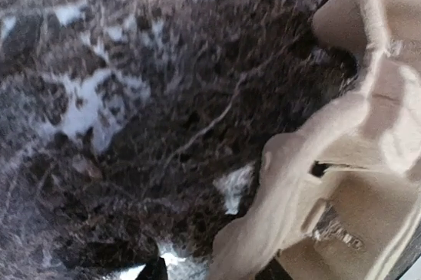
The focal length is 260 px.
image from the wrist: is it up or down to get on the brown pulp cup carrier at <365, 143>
Up
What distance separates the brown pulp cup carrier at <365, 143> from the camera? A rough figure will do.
3 inches
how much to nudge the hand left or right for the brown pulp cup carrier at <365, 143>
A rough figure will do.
Right 2 inches
